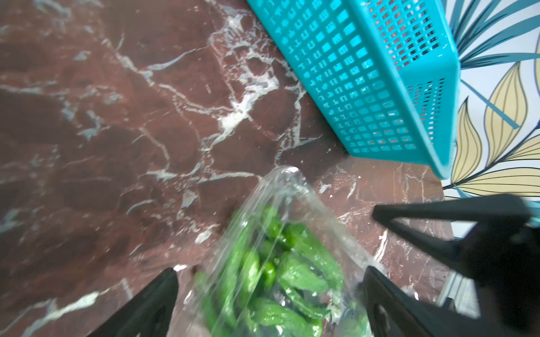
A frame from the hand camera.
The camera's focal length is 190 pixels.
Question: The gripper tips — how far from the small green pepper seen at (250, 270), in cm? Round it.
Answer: 6 cm in a straight line.

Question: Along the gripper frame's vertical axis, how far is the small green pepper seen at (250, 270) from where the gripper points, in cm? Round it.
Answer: The gripper should go 4 cm down.

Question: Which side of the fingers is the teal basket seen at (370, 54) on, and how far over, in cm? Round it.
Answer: About 8 cm to the right.

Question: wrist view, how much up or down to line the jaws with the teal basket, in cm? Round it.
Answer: 10 cm up.

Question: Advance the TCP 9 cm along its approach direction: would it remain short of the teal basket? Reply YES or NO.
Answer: YES

